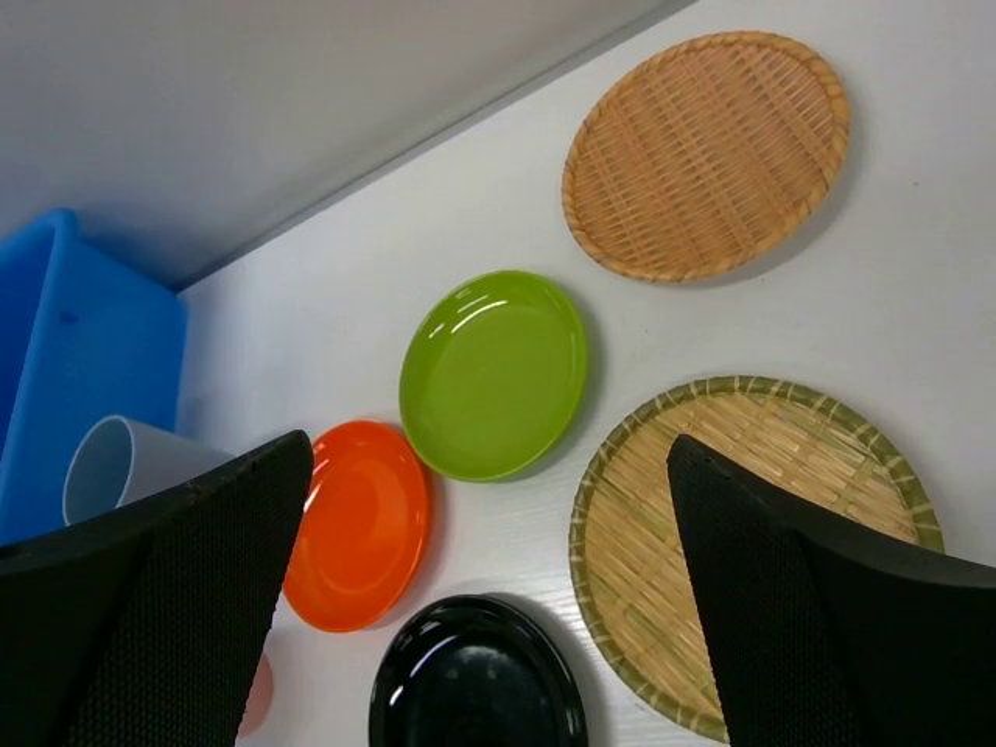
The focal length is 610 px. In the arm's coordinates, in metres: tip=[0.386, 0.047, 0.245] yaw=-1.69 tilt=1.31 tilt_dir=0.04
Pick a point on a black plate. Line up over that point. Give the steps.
Black plate: pixel (472, 676)
Going straight down, the gripper lands at: (721, 541)
Offset right in the image ≈ -0.155 m
Offset up in the image ≈ -0.071 m
Image right, in the arm's axes = (cos(yaw), sin(yaw)) = (cos(-1.69), sin(-1.69)) = (-0.119, -0.993)
Image up, in the arm's axes = (-sin(yaw), cos(yaw)) = (0.993, -0.119)
Move = offset right · image right + offset up · image up = -0.155 · (-0.119, -0.993) + (-0.071) · (0.993, -0.119) = (-0.052, 0.162) m
Goal = tip + move = (0.386, 0.047) + (-0.052, 0.162) = (0.334, 0.209) m
Length of the move = √((-0.052)² + 0.162²) = 0.170 m
Lined up before moving (within 0.02 m)? 0.170 ≥ 0.02, so no
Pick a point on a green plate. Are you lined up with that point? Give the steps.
Green plate: pixel (495, 361)
Going straight down, the gripper lands at: (721, 541)
Offset right in the image ≈ -0.138 m
Offset up in the image ≈ 0.131 m
Image right, in the arm's axes = (cos(yaw), sin(yaw)) = (cos(-1.69), sin(-1.69)) = (-0.119, -0.993)
Image up, in the arm's axes = (-sin(yaw), cos(yaw)) = (0.993, -0.119)
Move = offset right · image right + offset up · image up = -0.138 · (-0.119, -0.993) + 0.131 · (0.993, -0.119) = (0.147, 0.121) m
Goal = tip + move = (0.386, 0.047) + (0.147, 0.121) = (0.533, 0.168) m
Length of the move = √(0.147² + 0.121²) = 0.190 m
Lined up (within 0.02 m)? 0.190 ≥ 0.02, so no
